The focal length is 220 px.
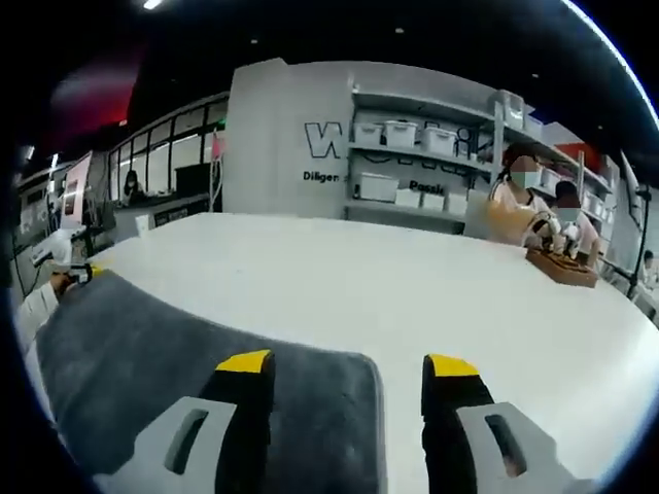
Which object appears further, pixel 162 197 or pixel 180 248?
pixel 162 197

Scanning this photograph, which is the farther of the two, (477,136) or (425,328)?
(477,136)

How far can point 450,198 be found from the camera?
2.078 m

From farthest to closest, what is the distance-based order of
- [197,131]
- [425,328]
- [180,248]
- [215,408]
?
[197,131], [180,248], [425,328], [215,408]

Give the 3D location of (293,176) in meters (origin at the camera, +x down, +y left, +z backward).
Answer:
(-1.002, 0.600, -2.570)

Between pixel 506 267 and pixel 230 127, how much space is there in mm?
3194

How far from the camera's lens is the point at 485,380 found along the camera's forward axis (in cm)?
19.8

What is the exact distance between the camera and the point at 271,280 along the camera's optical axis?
414 mm

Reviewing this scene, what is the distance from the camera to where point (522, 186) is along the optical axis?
0.889 metres

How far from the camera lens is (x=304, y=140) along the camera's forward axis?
7.871 feet

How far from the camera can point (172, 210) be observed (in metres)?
1.915

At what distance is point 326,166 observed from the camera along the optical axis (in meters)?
2.490

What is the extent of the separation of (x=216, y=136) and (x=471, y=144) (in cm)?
322.6

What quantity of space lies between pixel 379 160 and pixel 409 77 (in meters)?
1.214

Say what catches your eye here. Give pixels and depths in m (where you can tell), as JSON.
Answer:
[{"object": "towel", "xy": [206, 349], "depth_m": 0.218}, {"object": "wooden box", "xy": [562, 266]}]

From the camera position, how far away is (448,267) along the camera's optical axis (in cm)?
54.9

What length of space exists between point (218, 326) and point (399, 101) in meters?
2.309

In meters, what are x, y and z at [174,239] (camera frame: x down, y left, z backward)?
(-0.061, 0.597, -0.610)
